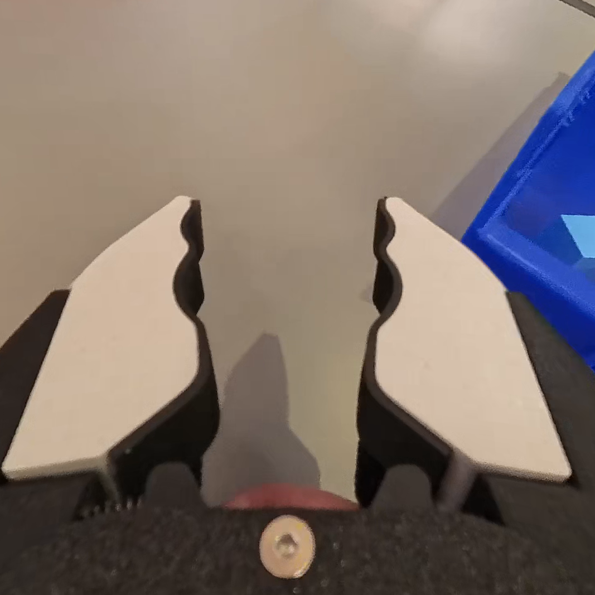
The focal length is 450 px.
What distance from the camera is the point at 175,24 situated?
0.918 ft

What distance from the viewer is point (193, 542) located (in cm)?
5.4

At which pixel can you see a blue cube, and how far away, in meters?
(586, 239), 0.216 meters

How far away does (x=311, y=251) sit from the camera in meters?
0.217

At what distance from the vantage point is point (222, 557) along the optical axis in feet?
0.173

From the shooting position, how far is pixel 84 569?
52mm

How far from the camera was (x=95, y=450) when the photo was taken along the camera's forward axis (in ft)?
0.216

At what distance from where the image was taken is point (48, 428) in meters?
0.068

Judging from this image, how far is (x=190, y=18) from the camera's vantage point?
0.286 m

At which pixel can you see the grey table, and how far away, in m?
(104,77), 0.244 m
